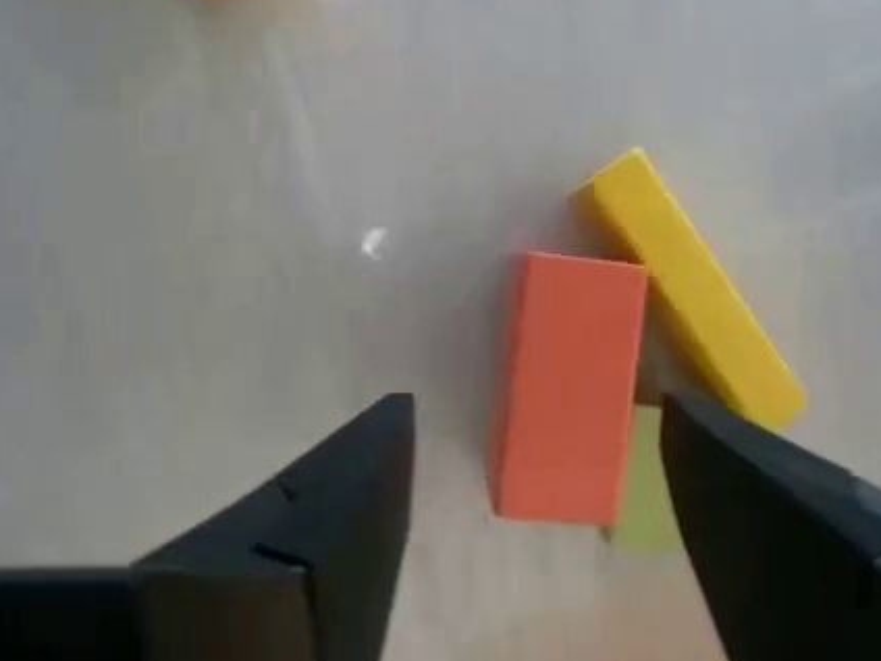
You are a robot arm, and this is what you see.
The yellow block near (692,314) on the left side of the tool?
No
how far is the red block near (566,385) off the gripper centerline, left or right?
0.006 metres right
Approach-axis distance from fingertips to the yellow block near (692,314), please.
0.054 metres
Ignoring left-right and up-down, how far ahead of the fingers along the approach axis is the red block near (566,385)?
0.043 metres
